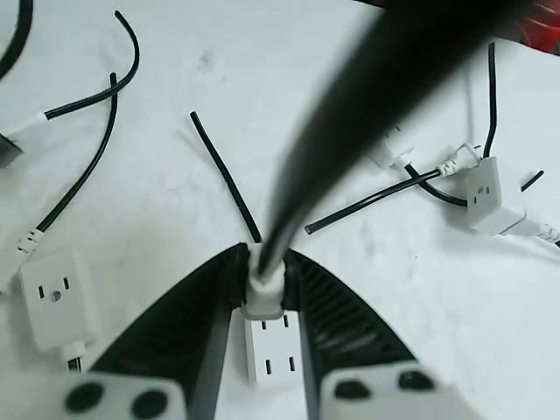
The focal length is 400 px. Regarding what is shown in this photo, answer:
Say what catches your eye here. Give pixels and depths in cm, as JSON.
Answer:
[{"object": "white outlet block", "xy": [266, 355], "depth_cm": 20.1}]

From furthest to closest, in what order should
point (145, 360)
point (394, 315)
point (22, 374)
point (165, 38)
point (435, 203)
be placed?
1. point (165, 38)
2. point (435, 203)
3. point (394, 315)
4. point (22, 374)
5. point (145, 360)

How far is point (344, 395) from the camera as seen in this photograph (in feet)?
0.243

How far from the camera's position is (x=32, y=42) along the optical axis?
0.310m

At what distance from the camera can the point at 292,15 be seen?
1.180 feet

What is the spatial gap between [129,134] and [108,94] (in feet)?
0.117

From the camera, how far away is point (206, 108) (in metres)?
0.297

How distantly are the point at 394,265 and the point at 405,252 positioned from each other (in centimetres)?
1.3

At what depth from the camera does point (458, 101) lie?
13.16 inches

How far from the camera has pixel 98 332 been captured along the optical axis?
20.8cm

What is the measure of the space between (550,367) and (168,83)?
319 millimetres

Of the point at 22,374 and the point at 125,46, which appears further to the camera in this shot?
the point at 125,46

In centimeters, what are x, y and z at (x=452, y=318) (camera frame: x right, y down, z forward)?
(10.9, 7.0, 24.5)

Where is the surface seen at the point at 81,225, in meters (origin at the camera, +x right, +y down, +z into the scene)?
(-0.118, 0.013, 0.244)

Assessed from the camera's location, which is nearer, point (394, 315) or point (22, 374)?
point (22, 374)

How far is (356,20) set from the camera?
1.206 ft

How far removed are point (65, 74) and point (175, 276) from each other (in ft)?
0.594

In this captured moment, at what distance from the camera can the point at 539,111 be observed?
0.341 metres
